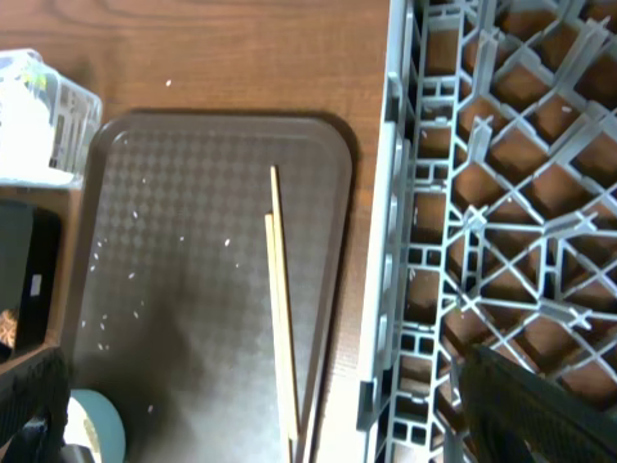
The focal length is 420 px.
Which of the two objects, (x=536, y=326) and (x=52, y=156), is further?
(x=52, y=156)

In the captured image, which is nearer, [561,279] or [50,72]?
[561,279]

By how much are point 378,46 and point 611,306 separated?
0.27 metres

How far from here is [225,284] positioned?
39.6 centimetres

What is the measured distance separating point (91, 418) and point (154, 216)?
20.6 cm

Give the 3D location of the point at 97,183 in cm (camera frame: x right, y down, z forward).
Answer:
(-24.2, -5.5, 45.5)

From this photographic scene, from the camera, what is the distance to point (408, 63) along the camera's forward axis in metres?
0.29

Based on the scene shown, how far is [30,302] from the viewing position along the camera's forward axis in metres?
0.44

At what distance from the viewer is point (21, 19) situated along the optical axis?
1.746 feet

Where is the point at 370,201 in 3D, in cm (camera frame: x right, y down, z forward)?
(5.3, -2.6, 36.5)

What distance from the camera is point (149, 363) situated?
0.41 meters

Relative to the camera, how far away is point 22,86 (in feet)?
1.34

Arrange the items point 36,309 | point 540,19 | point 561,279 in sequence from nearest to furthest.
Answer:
point 561,279, point 540,19, point 36,309

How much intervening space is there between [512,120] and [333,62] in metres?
0.16

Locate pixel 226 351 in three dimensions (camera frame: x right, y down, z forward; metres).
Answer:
(-0.078, 0.114, 0.389)

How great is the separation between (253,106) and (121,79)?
18.1 cm

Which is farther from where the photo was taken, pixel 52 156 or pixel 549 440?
pixel 52 156

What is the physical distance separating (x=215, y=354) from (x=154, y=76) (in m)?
0.31

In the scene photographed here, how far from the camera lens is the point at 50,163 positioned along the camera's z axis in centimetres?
40.3

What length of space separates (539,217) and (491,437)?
25.7 centimetres

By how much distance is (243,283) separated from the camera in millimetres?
391

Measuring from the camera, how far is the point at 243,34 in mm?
420

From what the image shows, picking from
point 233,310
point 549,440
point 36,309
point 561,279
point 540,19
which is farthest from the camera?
point 36,309
